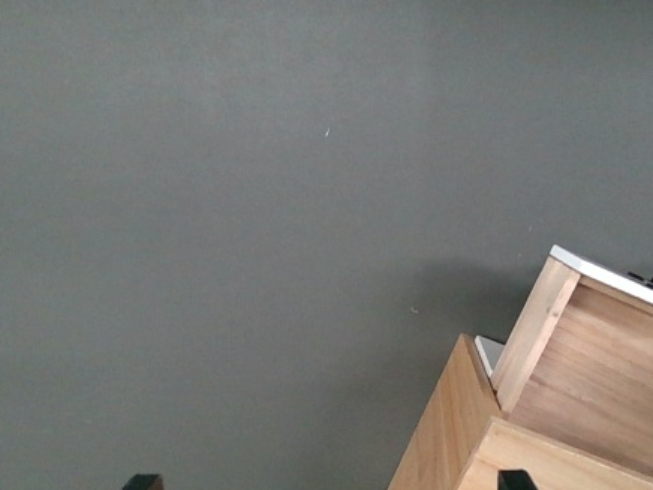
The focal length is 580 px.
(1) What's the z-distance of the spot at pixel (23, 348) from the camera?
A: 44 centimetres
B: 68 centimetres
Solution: B
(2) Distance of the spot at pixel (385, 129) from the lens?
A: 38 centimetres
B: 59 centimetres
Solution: B
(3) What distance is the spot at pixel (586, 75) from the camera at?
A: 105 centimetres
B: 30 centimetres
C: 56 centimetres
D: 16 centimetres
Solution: C
